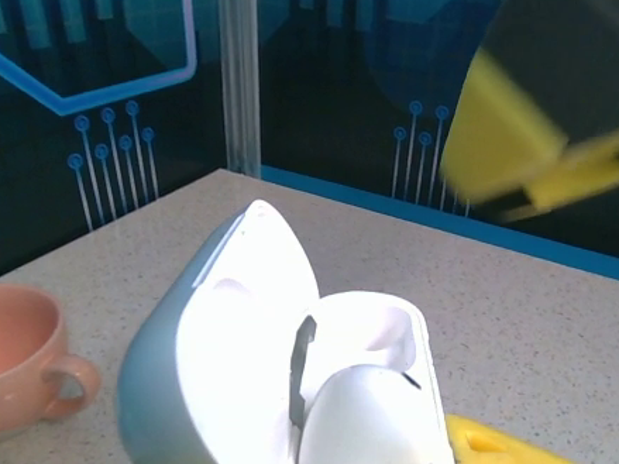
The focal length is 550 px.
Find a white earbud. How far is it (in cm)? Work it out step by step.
Position in the image: (368, 436)
Opposite edges: (301, 443), (432, 454)
Size in the image = √((432 - 301)² + (454 - 443)²) = 131 px
Real size ≈ 1.4 cm
Distance = focal length · real size / size in the image = 550 · 1.4 / 131 = 5.9 cm
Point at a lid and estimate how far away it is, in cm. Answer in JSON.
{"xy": [251, 298], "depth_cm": 7.3}
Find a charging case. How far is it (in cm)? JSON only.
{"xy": [207, 429], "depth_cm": 4.8}
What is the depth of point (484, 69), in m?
0.142
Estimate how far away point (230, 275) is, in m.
0.070
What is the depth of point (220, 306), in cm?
6.3
